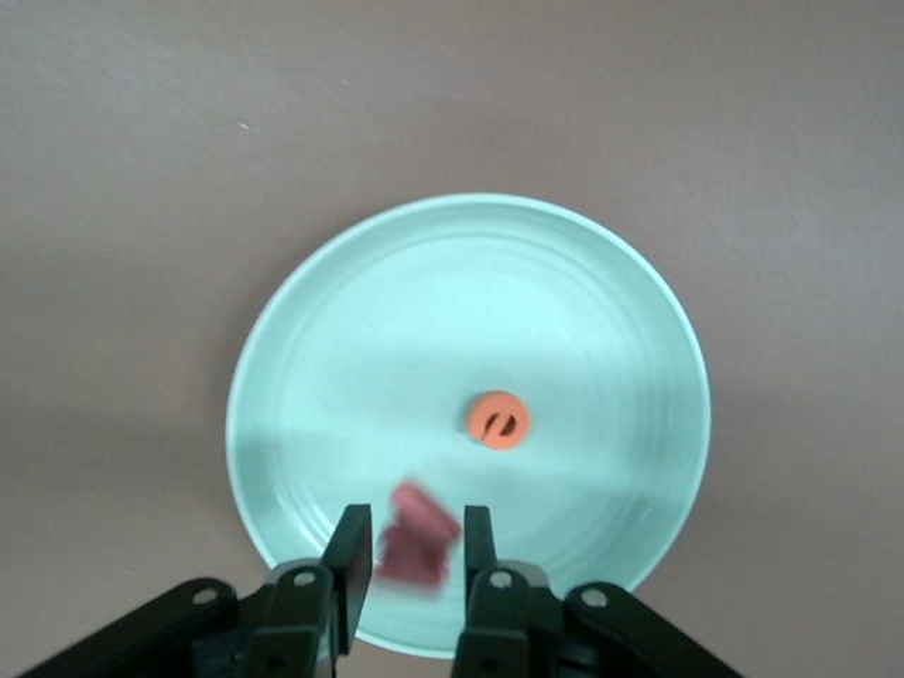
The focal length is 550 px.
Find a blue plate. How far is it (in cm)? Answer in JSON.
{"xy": [449, 300], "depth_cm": 22.9}
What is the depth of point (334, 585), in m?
0.120
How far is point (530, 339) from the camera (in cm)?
23.5
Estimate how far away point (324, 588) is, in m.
0.115
